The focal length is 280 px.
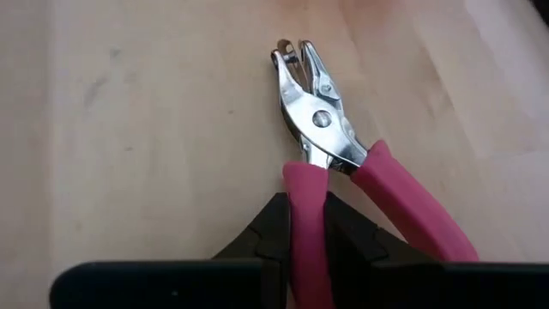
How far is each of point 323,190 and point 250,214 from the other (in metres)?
0.030

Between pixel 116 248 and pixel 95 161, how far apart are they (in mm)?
33

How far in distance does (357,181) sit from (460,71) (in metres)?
0.109

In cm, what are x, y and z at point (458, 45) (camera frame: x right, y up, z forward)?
(11.3, 6.8, 17.0)

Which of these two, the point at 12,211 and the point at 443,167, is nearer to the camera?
the point at 12,211

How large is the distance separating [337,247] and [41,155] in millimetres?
109

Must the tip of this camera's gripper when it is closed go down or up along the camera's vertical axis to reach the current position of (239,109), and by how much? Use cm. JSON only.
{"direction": "up", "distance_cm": 4.0}

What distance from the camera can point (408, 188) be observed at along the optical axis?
4.17 inches

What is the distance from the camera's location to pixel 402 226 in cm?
10.5

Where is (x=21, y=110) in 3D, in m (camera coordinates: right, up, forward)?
(-0.097, 0.018, 0.105)

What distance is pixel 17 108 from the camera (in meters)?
0.105

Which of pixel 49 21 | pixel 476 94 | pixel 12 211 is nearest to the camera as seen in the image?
pixel 12 211

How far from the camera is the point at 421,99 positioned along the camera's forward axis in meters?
0.148

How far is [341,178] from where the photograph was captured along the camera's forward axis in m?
0.124

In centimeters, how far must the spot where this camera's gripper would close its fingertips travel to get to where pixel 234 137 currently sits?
4.0

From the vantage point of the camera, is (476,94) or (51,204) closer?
(51,204)

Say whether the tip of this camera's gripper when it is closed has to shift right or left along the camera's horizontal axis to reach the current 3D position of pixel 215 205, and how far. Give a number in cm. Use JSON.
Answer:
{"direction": "left", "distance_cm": 3.4}

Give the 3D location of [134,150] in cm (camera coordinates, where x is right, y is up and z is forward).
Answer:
(-5.5, 0.2, 10.8)

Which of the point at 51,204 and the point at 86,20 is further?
the point at 86,20

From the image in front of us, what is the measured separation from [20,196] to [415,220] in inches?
5.51

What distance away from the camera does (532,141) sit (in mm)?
155

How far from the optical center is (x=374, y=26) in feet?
0.526

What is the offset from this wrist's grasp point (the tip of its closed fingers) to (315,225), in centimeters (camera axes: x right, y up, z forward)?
(0.3, -0.4, -1.6)

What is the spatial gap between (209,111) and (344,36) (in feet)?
0.286

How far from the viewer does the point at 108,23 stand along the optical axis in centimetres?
12.5

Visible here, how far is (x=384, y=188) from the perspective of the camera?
10.5cm

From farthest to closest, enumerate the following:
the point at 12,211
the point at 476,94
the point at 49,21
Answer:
the point at 476,94 > the point at 49,21 > the point at 12,211
